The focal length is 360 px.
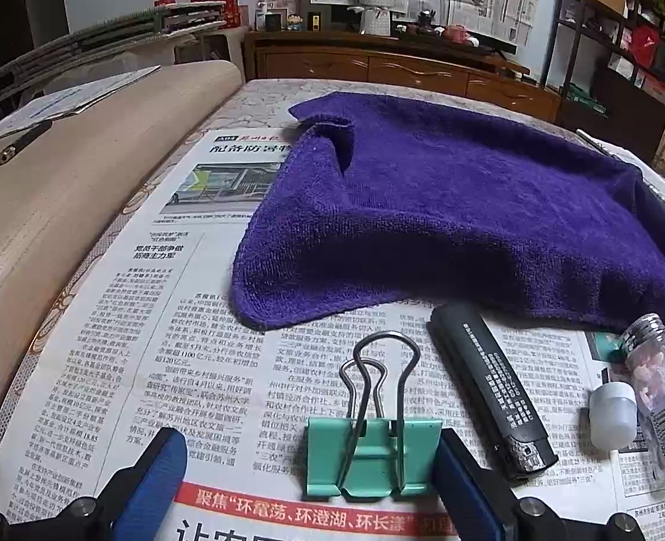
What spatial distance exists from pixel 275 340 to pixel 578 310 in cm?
14.8

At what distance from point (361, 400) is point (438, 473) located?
0.132 ft

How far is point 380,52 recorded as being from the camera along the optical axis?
1.722 meters

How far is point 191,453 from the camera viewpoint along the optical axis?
10.5 cm

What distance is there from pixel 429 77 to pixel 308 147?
1.971m

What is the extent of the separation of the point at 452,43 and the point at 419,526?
2.159 m

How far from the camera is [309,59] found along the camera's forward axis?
176.4 centimetres

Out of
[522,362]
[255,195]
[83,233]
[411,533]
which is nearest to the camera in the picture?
[411,533]

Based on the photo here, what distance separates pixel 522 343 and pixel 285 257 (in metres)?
0.113

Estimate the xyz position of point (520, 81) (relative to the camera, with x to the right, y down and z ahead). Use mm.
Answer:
(1104, -1168, 1726)

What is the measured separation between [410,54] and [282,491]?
2136 millimetres

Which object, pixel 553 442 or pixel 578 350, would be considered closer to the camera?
pixel 553 442

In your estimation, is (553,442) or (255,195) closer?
(553,442)

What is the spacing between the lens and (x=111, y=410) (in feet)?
0.370

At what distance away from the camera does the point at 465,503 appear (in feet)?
0.237

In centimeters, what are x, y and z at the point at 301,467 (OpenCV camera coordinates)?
(-1.0, 6.3, 10.4)

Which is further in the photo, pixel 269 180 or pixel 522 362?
pixel 269 180

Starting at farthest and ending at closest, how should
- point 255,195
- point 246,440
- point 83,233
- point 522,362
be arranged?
point 255,195
point 83,233
point 522,362
point 246,440

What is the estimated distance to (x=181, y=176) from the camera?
250 mm

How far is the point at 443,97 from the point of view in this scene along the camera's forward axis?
1.550 feet

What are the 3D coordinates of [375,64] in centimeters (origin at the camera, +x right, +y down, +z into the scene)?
(24.8, -115.0, 176.6)

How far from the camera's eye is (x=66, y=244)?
16.6 centimetres

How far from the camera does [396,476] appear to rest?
9.7 cm
